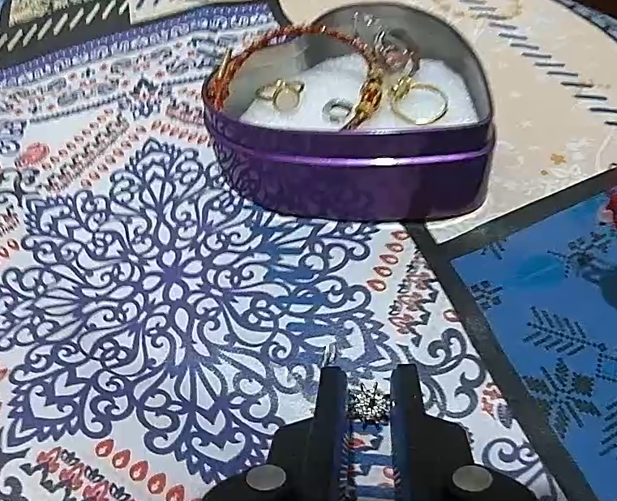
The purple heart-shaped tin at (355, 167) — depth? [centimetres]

Roughly 14.3 cm from the viewpoint.

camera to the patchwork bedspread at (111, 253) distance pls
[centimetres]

About 16.0 cm from the camera.

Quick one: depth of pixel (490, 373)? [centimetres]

Approximately 12.5 cm.

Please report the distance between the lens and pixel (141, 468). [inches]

Approximately 4.2 in.

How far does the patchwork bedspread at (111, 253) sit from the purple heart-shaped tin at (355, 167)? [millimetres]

Somewhere around 86 mm.

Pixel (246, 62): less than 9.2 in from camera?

yep

